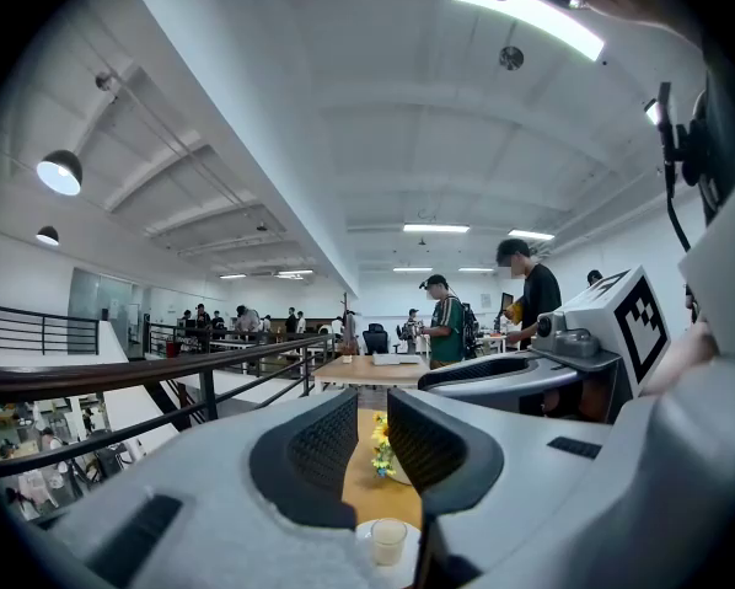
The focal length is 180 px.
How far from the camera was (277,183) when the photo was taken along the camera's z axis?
4.082 ft

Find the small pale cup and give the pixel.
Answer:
(389, 539)

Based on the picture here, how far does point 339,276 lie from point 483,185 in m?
3.348

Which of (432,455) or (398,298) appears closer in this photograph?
(432,455)

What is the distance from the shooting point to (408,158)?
8.342 feet

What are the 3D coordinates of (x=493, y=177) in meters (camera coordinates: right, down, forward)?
(2.278, -2.154, 2.671)

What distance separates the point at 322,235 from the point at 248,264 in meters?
4.875

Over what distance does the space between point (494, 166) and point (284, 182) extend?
3.314m

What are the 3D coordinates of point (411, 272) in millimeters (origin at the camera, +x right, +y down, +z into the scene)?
(1390, -713, 5807)

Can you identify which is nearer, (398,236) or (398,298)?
(398,236)

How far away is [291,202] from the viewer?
5.016 feet

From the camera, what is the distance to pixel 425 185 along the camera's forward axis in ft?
10.084

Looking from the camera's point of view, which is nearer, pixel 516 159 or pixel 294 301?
pixel 516 159

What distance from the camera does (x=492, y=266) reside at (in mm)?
5616

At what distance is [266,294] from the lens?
5930mm

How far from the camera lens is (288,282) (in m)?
5.929

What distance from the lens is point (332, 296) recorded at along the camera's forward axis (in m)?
5.722

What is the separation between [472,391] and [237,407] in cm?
356.5
